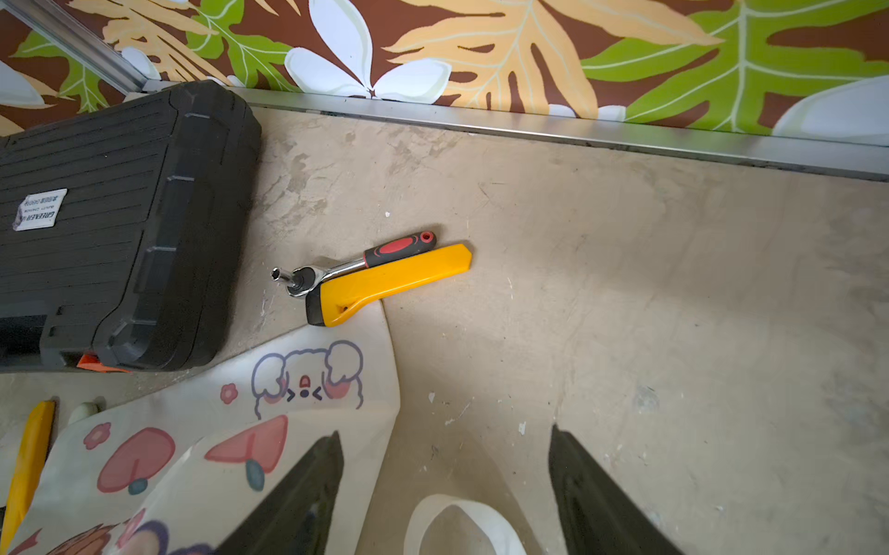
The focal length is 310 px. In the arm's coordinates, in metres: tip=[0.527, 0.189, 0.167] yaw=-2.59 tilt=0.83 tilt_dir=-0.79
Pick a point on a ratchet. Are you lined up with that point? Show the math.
Ratchet: pixel (356, 262)
Where the gripper would land if it went straight down: (493, 420)
Gap right in the picture ≈ -0.119 m
Gap up in the picture ≈ 0.124 m
Picture right, in the arm's axes = (cos(yaw), sin(yaw)) = (cos(-2.59), sin(-2.59)) = (-0.852, -0.524)
Picture up, in the arm's axes = (-sin(yaw), cos(yaw)) = (0.524, -0.852)
Move = gap right · picture right + gap up · picture up = -0.119 · (-0.852, -0.524) + 0.124 · (0.524, -0.852) = (0.166, -0.043) m
Goal = tip + move = (0.527, 0.189) + (0.166, -0.043) = (0.693, 0.146) m
Length of the move = √(0.166² + (-0.043)²) = 0.171 m
Lined up (within 0.02 m)? 0.171 ≥ 0.02, so no
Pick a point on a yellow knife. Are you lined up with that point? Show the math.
Yellow knife: pixel (390, 280)
Where the gripper would land if it went straight down: (493, 420)
Gap right in the picture ≈ -0.083 m
Gap up in the picture ≈ 0.104 m
Picture right, in the arm's axes = (cos(yaw), sin(yaw)) = (cos(-2.59), sin(-2.59)) = (-0.852, -0.524)
Picture up, in the arm's axes = (-sin(yaw), cos(yaw)) = (0.524, -0.852)
Move = gap right · picture right + gap up · picture up = -0.083 · (-0.852, -0.524) + 0.104 · (0.524, -0.852) = (0.125, -0.045) m
Goal = tip + move = (0.527, 0.189) + (0.125, -0.045) = (0.652, 0.144) m
Length of the move = √(0.125² + (-0.045)²) = 0.133 m
Lined up (within 0.02 m)? 0.133 ≥ 0.02, so no
